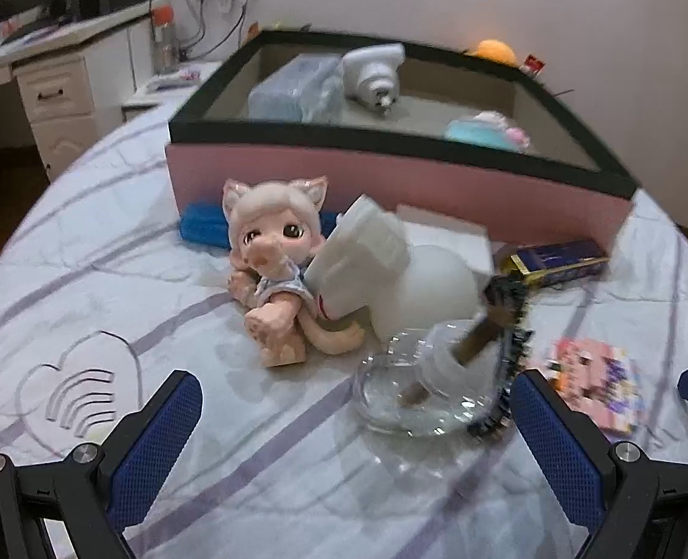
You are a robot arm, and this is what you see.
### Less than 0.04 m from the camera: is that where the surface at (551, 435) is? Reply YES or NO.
NO

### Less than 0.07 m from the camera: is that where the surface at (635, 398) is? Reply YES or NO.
NO

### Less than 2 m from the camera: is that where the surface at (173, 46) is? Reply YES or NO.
YES

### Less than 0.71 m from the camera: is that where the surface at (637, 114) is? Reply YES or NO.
NO

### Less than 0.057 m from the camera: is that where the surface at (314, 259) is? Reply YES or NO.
NO

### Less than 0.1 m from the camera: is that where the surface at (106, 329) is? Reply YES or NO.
NO

